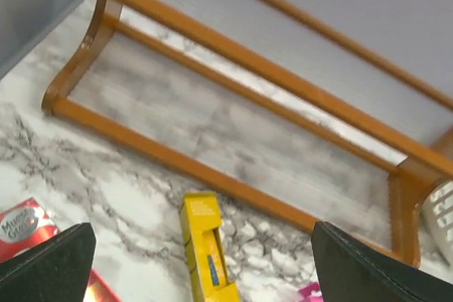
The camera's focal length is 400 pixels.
1. To bring the tooth-print red carton at (24, 227) to the middle of the view, should the viewport pan right or left?
left
2. If the photo were rotated 360 degrees, which side would the tooth-print red carton at (24, 227) end up on, left or right?
left
